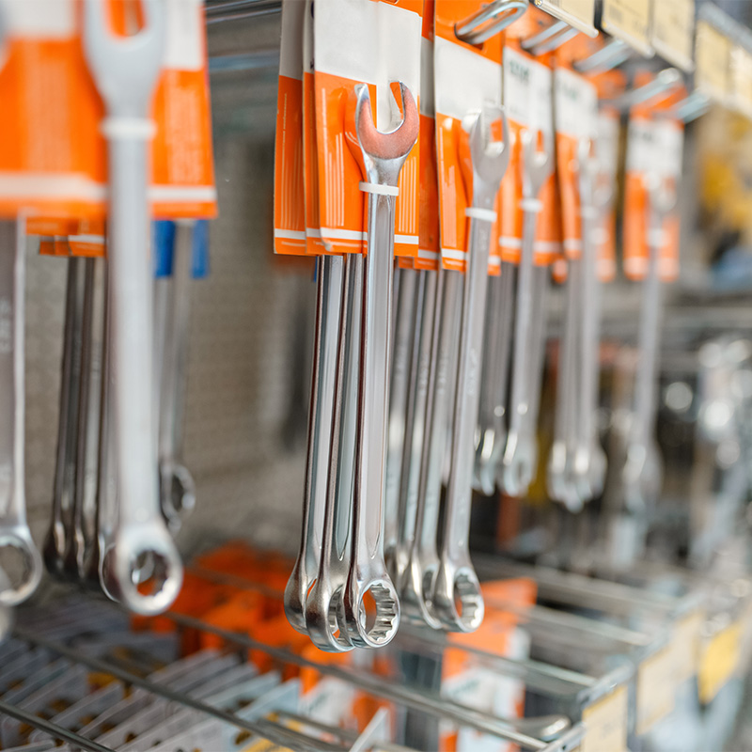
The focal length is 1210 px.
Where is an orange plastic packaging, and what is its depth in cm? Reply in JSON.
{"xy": [521, 117], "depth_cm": 55.1}
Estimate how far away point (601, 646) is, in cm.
65.2
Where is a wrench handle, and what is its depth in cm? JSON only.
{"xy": [372, 382], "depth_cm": 43.9}
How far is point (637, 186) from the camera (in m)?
0.712
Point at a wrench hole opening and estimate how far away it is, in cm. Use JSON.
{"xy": [378, 613], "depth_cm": 44.7}
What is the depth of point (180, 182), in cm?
39.4
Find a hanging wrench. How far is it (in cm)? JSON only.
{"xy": [377, 375], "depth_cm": 43.9}
